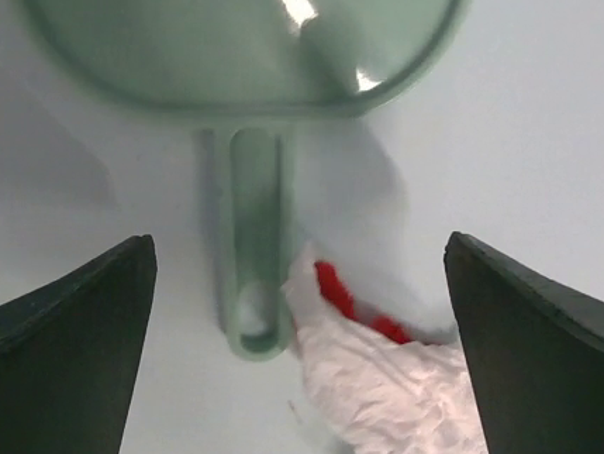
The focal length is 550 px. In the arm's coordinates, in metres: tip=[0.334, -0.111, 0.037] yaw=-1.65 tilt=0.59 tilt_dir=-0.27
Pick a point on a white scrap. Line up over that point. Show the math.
White scrap: pixel (410, 405)
Going straight down, the gripper lands at: (290, 217)
Error right in the image ~ 0.035 m
Error up in the image ~ -0.056 m
Image right, in the arm's axes = (cos(yaw), sin(yaw)) = (cos(-1.65), sin(-1.65)) = (-0.079, -0.997)
Image up, in the arm's axes = (-sin(yaw), cos(yaw)) = (0.997, -0.079)
Move = error right * image right + error up * image up = 0.035 * (-0.079, -0.997) + (-0.056) * (0.997, -0.079) = (-0.059, -0.030) m
New position = tip + move = (0.334, -0.111) + (-0.059, -0.030) = (0.275, -0.141) m
Distance to move = sqrt((-0.059)**2 + (-0.030)**2) = 0.066 m
Lined up to begin with (within 0.02 m)? 0.066 >= 0.02, so no
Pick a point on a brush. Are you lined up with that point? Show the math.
Brush: pixel (234, 10)
Going straight down, the gripper lands at: (290, 217)
Error right in the image ~ -0.015 m
Error up in the image ~ 0.061 m
Image right, in the arm's axes = (cos(yaw), sin(yaw)) = (cos(-1.65), sin(-1.65)) = (-0.079, -0.997)
Image up, in the arm's axes = (-sin(yaw), cos(yaw)) = (0.997, -0.079)
Move = error right * image right + error up * image up = -0.015 * (-0.079, -0.997) + 0.061 * (0.997, -0.079) = (0.062, 0.010) m
New position = tip + move = (0.334, -0.111) + (0.062, 0.010) = (0.396, -0.101) m
Distance to move = sqrt(0.062**2 + 0.010**2) = 0.063 m
Lined up (within 0.02 m)? 0.063 >= 0.02, so no
